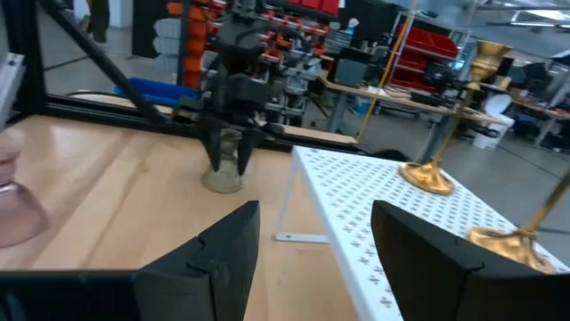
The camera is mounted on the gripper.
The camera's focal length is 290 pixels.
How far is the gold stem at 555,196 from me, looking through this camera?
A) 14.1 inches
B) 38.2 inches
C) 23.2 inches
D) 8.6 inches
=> D
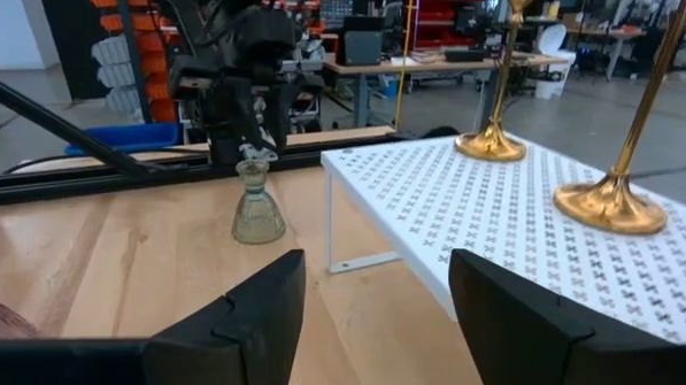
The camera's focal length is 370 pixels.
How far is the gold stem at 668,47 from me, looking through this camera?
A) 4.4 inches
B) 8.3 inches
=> B
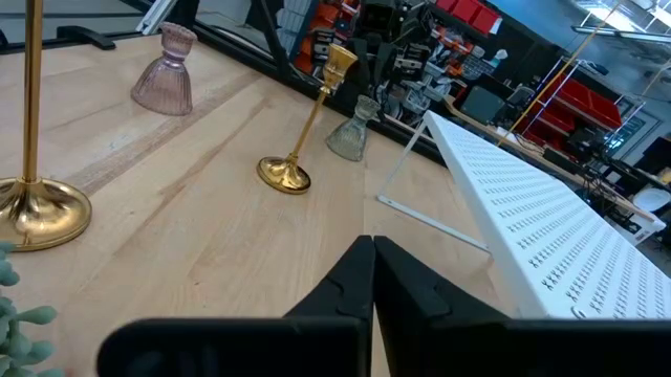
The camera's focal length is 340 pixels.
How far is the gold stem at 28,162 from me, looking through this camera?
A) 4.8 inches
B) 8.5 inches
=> B
